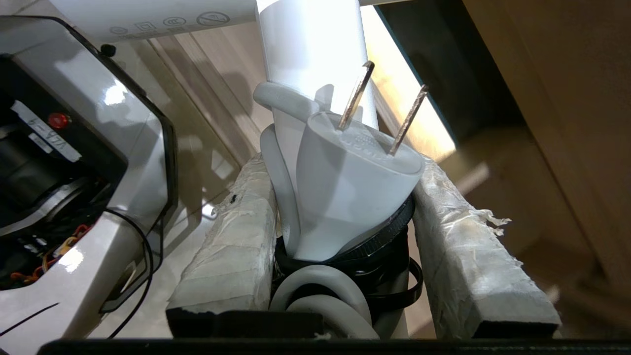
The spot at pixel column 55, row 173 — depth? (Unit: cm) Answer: 53.9 centimeters
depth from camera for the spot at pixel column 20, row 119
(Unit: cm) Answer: 51.3 centimeters
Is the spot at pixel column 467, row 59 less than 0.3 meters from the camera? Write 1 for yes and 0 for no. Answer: 0
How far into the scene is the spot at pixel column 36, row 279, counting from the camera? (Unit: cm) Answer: 55.4 centimeters
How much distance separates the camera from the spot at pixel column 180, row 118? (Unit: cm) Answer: 78.3 centimeters
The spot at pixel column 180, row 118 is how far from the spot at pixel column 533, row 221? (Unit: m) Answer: 0.822 meters
